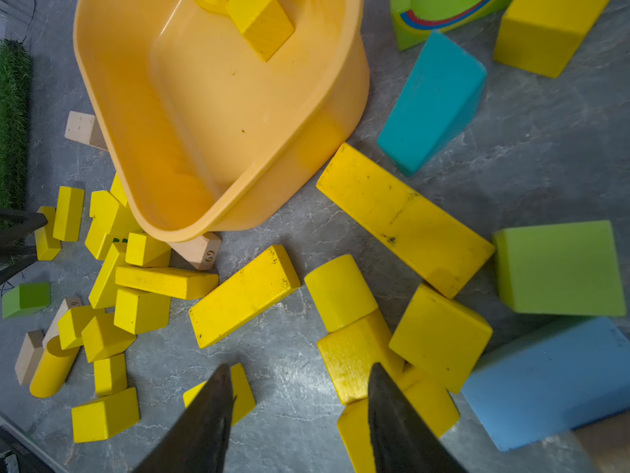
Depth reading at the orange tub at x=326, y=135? Around 13.4 cm.
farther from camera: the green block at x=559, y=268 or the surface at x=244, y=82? The surface at x=244, y=82.
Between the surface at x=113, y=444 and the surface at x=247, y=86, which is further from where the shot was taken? The surface at x=113, y=444.
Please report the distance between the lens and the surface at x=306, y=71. Around 17.9 cm.
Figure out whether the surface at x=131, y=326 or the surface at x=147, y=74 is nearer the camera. The surface at x=131, y=326.
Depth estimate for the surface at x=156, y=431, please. Around 22.7 cm.
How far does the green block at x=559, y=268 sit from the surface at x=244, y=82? Around 21.3 cm.
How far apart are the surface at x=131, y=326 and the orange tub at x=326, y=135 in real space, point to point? Around 20.2 cm.
